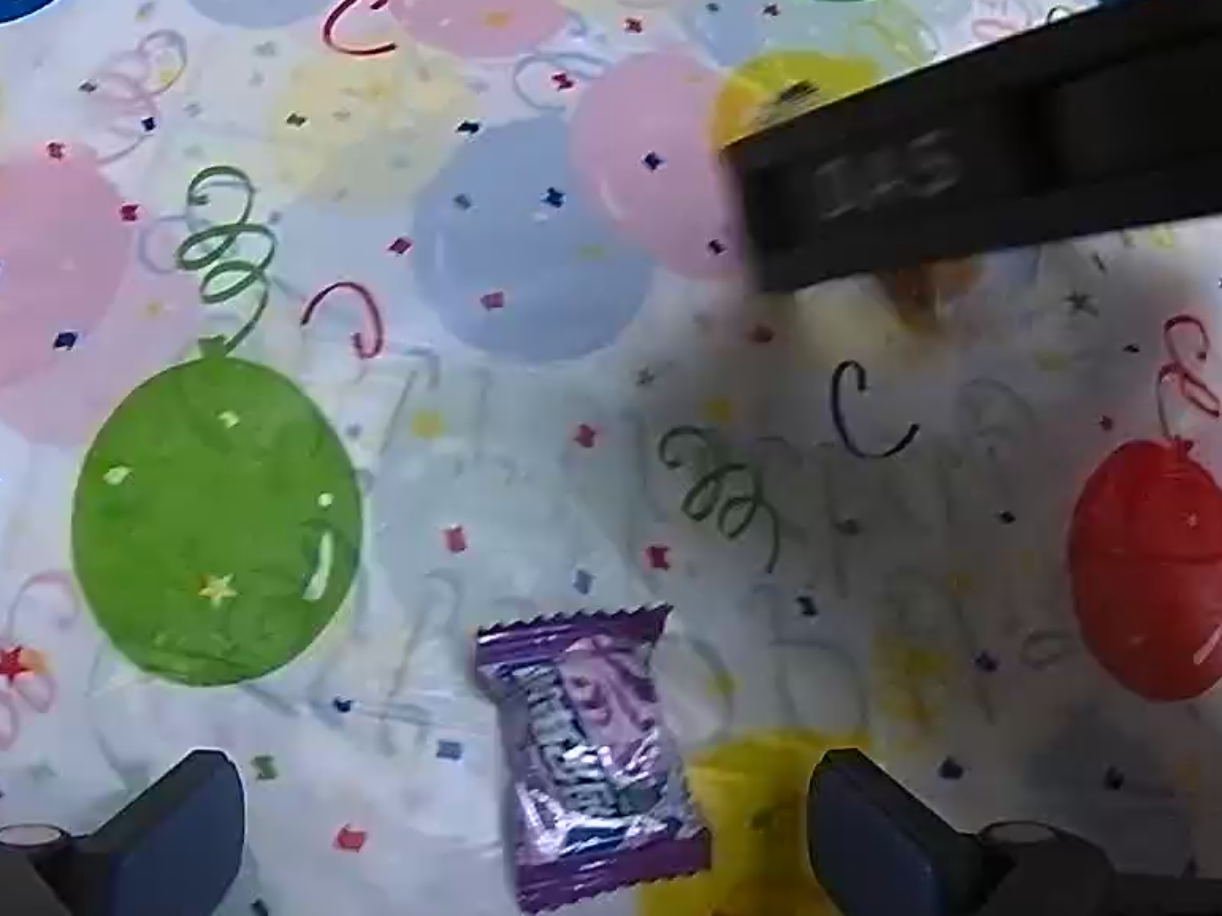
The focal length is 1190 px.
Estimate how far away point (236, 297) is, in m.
0.19
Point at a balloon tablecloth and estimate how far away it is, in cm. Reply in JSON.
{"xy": [257, 100], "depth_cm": 20.5}
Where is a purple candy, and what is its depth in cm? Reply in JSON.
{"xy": [587, 756], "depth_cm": 16.4}
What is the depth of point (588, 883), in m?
0.16
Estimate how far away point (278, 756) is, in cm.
16.0
